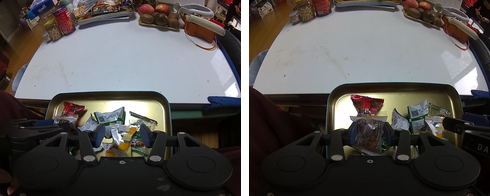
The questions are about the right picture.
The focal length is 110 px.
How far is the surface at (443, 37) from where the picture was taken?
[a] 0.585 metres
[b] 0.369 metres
b
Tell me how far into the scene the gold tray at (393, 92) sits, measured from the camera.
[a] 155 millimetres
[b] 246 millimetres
b
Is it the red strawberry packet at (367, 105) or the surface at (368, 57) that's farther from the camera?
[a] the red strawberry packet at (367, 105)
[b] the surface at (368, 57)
b
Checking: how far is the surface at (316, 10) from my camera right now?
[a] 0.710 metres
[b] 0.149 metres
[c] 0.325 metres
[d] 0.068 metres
c
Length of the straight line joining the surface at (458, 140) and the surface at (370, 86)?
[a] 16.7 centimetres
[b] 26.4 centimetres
b
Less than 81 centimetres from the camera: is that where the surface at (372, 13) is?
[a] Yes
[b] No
a
